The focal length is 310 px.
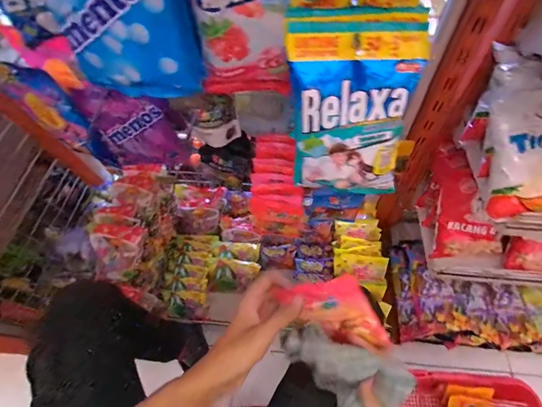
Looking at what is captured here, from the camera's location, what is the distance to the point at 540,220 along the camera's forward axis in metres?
0.392

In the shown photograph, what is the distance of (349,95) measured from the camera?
306 millimetres

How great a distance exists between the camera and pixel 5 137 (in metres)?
0.703

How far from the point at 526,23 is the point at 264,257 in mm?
745

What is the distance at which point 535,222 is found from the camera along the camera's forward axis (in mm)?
396

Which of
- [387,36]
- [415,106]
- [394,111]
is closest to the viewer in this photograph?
[387,36]

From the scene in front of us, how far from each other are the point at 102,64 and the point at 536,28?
533 millimetres

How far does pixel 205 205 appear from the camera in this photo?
92.5 centimetres

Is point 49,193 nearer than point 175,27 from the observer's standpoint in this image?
No

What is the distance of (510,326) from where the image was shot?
73.1 centimetres

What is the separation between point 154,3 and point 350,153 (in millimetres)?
247

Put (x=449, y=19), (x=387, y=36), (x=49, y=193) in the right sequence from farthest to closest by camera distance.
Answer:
(x=49, y=193)
(x=449, y=19)
(x=387, y=36)

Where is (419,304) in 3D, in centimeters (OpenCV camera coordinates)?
(38.1, 25.9, 77.6)

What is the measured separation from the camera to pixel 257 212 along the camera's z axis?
2.159 feet

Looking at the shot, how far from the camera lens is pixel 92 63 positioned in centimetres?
35.0

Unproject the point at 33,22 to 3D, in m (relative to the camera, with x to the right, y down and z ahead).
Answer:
(-0.309, -0.237, 0.410)

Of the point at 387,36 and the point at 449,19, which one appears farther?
the point at 449,19

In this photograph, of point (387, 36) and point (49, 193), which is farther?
point (49, 193)

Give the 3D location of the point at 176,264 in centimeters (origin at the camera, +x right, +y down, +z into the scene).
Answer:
(-26.2, 17.1, 89.0)

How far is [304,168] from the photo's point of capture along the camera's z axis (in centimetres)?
36.5

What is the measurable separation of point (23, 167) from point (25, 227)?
140mm

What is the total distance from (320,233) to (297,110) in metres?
0.600

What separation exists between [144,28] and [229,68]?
104 mm
